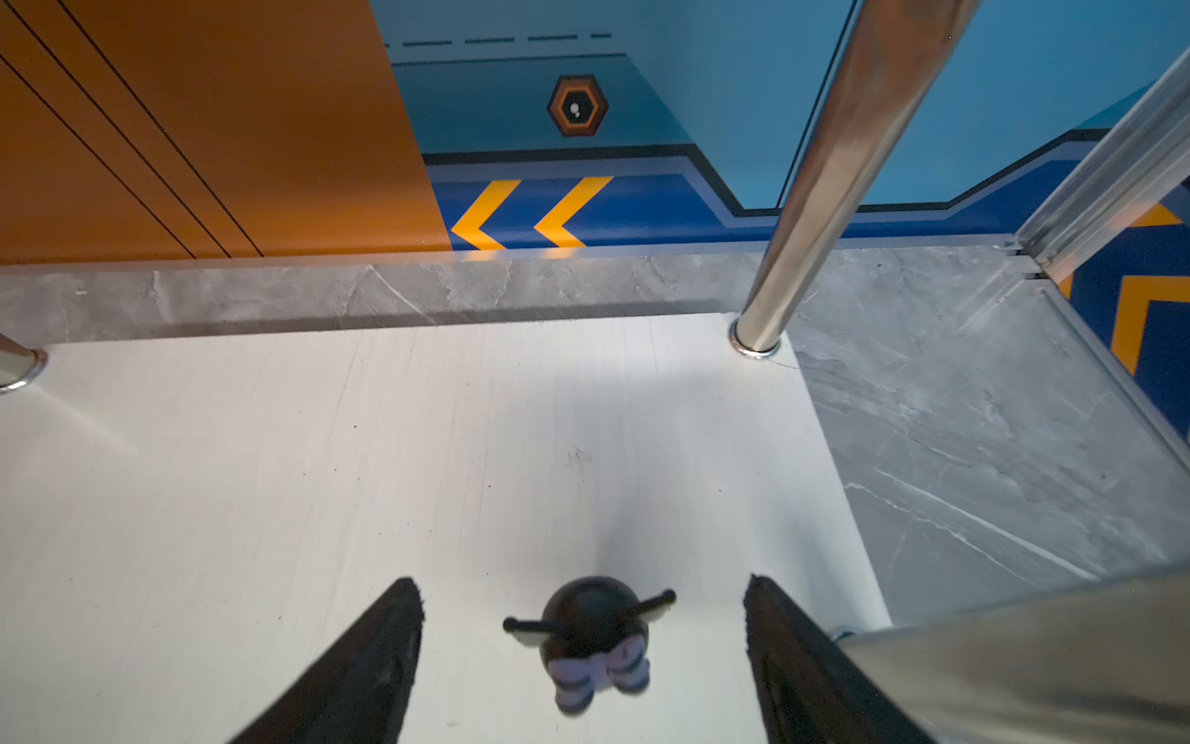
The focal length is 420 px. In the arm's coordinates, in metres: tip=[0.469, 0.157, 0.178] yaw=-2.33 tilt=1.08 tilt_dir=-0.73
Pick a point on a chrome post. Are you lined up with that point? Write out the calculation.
Chrome post: pixel (810, 193)
Spot straight below the gripper: (584, 621)
Gap right in the picture ≈ 0.101 m
Gap up in the picture ≈ 0.144 m
Picture right, in the arm's axes = (cos(yaw), sin(yaw)) = (cos(-2.33), sin(-2.33)) = (-0.688, -0.725)
Picture up, in the arm's axes = (-sin(yaw), cos(yaw)) = (0.725, -0.688)
Move = gap right * picture right + gap up * picture up = 0.101 * (-0.688, -0.725) + 0.144 * (0.725, -0.688) = (0.035, -0.172) m
Target = tip + move = (0.469, 0.157) + (0.035, -0.172) = (0.504, -0.015) m
Distance to move = sqrt(0.035^2 + (-0.172)^2) = 0.176 m
Lined up (within 0.02 m)? 0.176 >= 0.02, so no
